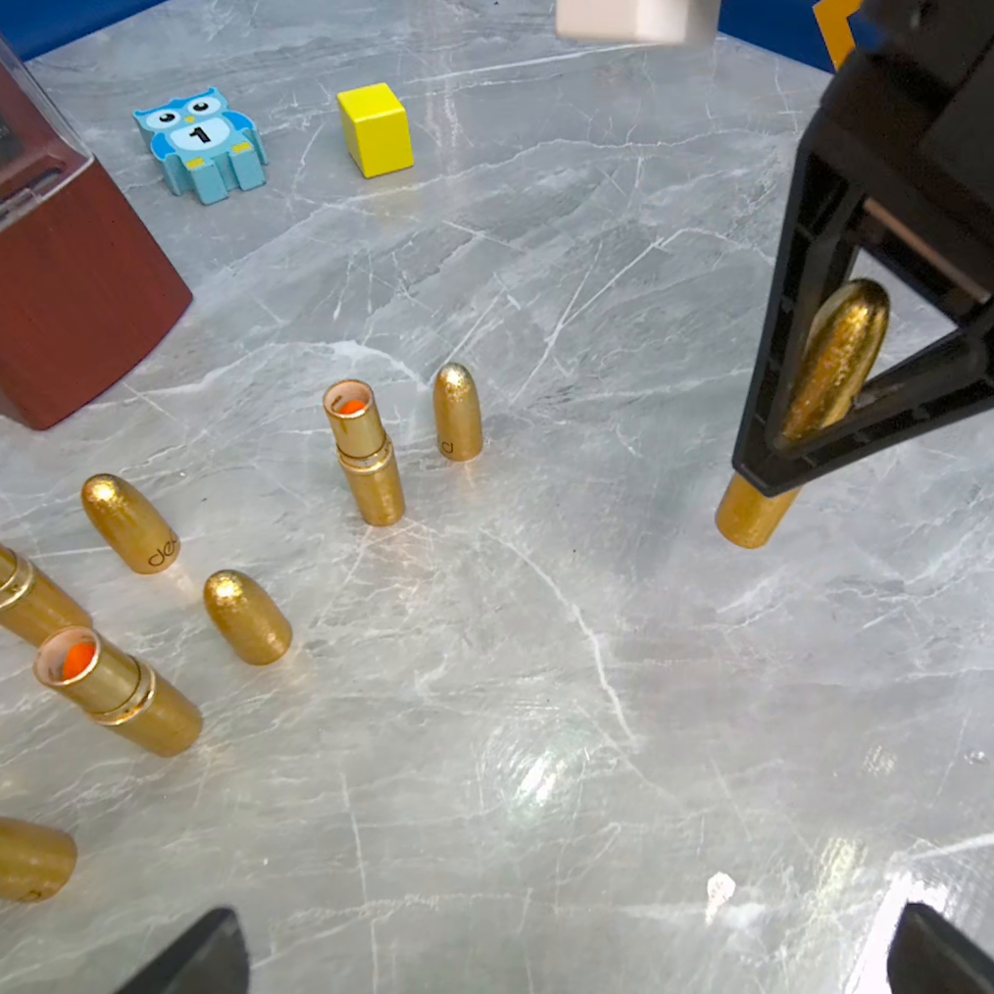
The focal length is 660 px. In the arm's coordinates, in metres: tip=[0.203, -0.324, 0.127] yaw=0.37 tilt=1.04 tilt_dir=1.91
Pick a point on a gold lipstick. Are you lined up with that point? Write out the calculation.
Gold lipstick: pixel (838, 341)
Going straight down, the gripper lands at: (550, 977)
Error right in the picture: about 0.062 m
Error up in the picture: about 0.114 m
Picture right, in the arm's axes = (cos(yaw), sin(yaw)) = (cos(0.37), sin(0.37)) = (0.932, 0.362)
Picture up, in the arm's axes = (-sin(yaw), cos(yaw)) = (-0.362, 0.932)
Move = error right * picture right + error up * picture up = 0.062 * (0.932, 0.362) + 0.114 * (-0.362, 0.932) = (0.017, 0.129) m
Target = tip + move = (0.203, -0.324) + (0.017, 0.129) = (0.220, -0.195) m
Distance to move = sqrt(0.017^2 + 0.129^2) = 0.130 m
Lined up (within 0.02 m)? 0.130 >= 0.02, so no
